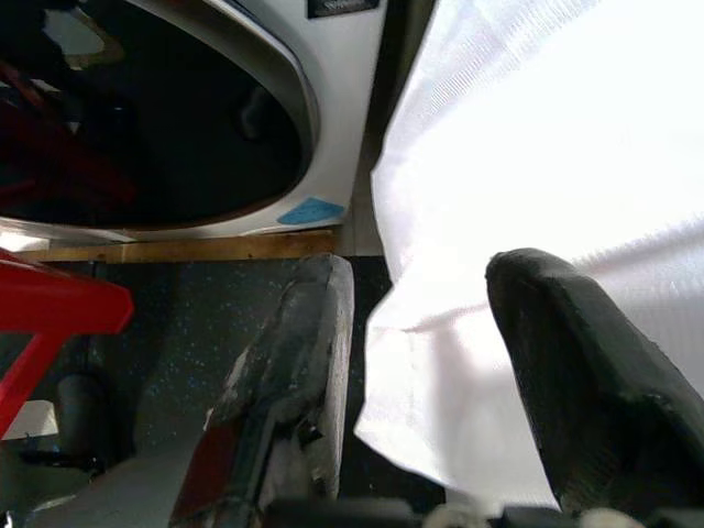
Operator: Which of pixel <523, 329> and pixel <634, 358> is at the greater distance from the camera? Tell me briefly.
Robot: Probably pixel <523, 329>.
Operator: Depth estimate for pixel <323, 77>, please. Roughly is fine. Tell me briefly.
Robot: Pixel <323, 77> sits about 35 centimetres away.
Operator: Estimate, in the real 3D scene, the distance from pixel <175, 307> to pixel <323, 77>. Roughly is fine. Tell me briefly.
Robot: They're about 45 centimetres apart.
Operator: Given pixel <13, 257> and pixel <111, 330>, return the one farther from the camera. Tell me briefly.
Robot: pixel <111, 330>
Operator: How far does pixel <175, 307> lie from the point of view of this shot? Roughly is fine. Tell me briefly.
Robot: Around 66 centimetres.
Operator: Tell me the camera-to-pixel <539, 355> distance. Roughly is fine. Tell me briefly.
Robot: About 8 centimetres from the camera.
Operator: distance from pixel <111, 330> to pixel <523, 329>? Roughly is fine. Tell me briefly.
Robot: Approximately 68 centimetres.
